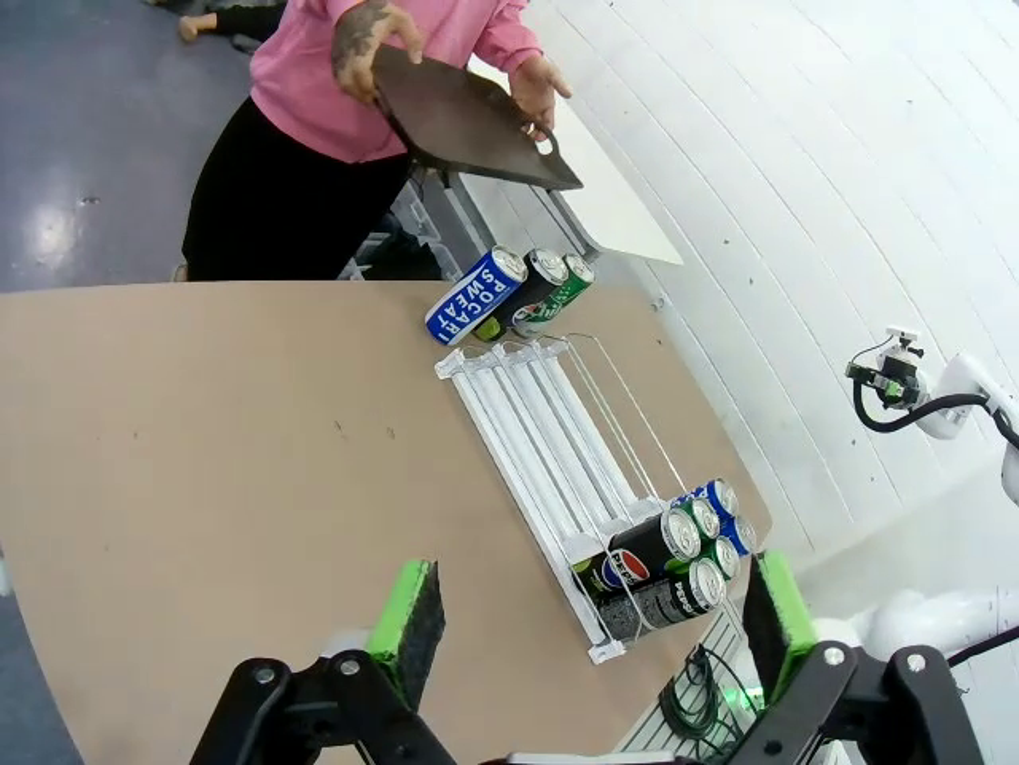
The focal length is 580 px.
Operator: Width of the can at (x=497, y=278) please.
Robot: Probably around 48 millimeters.
